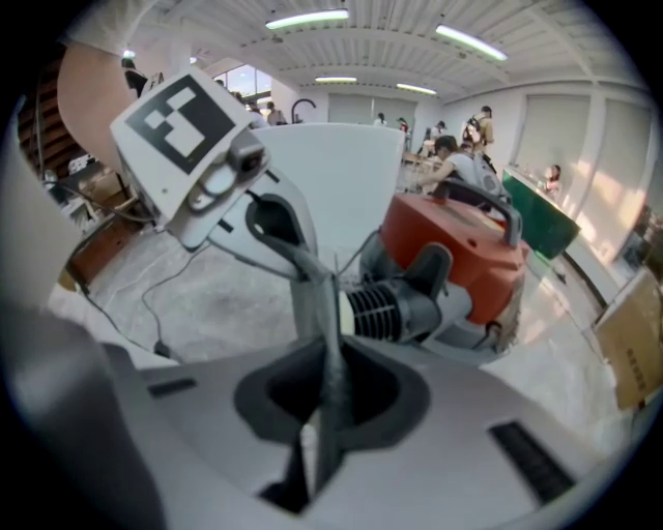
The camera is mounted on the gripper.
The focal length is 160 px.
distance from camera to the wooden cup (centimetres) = Not visible
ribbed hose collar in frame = True
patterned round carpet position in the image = Not in the image
